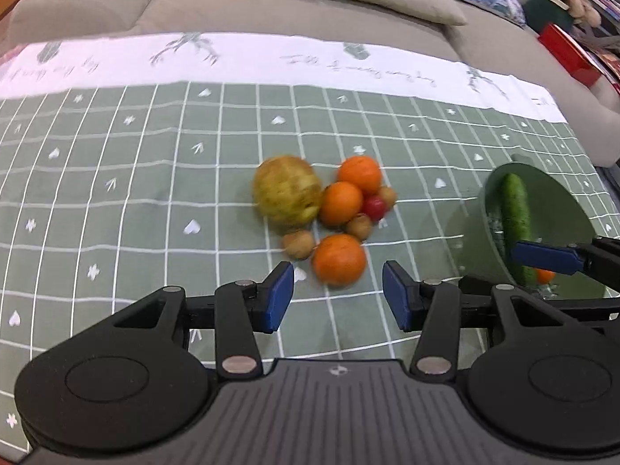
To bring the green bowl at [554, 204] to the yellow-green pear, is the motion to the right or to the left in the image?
left
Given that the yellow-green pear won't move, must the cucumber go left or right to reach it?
left
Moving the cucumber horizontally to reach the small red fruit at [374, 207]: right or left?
left
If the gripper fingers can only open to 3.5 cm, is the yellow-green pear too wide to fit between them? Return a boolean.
True
